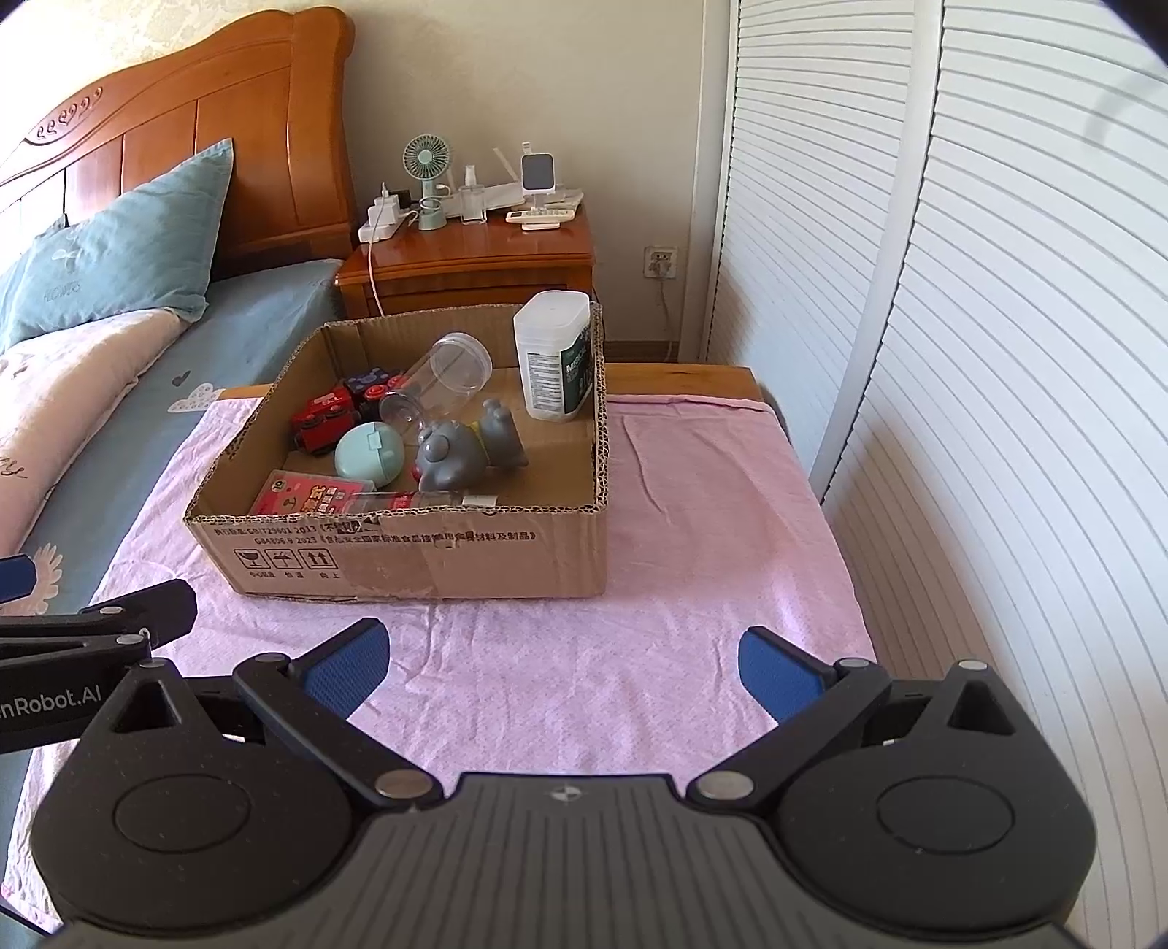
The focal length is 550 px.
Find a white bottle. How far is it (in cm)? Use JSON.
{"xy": [553, 344], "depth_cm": 36.7}
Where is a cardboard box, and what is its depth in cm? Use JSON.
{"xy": [545, 539], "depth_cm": 27.2}
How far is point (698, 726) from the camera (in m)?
0.26
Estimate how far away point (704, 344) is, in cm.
138.0
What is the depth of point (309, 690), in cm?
9.0
